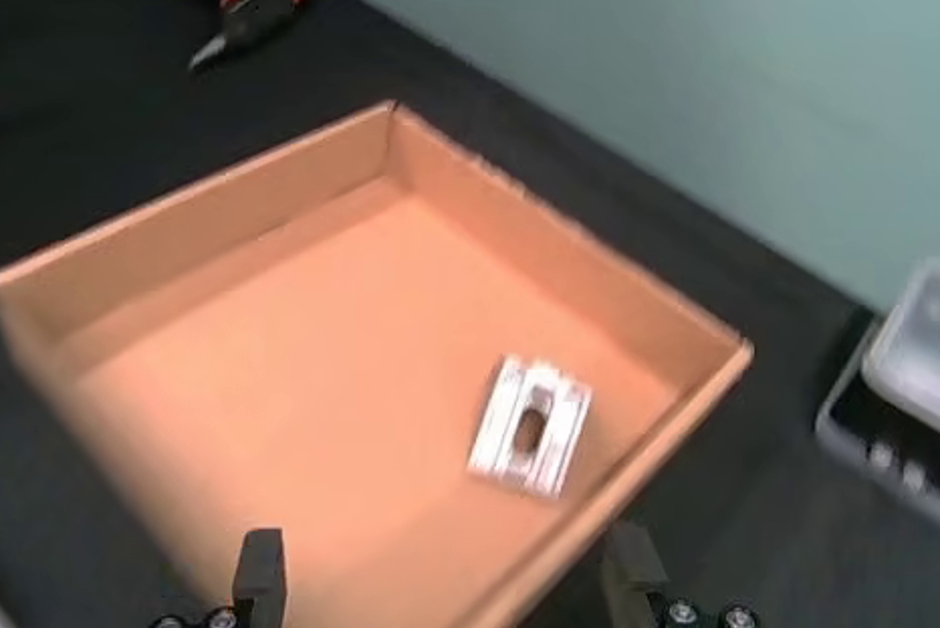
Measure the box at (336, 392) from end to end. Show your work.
True size: about 20.6 cm
Edges: (158, 536), (557, 215)
Size in the image = sqrt((557 - 158)^2 + (536 - 215)^2) = 512 px
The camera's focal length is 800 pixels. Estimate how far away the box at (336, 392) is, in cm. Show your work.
Distance from the camera = focal length * true size / size in the image = 800 * 20.6 / 512 = 32.2 cm
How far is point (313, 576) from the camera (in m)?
0.257
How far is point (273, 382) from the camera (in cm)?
30.9
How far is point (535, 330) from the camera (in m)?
0.349
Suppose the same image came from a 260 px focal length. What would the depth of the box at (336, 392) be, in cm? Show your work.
Distance from the camera = focal length * true size / size in the image = 260 * 20.6 / 512 = 10.5 cm
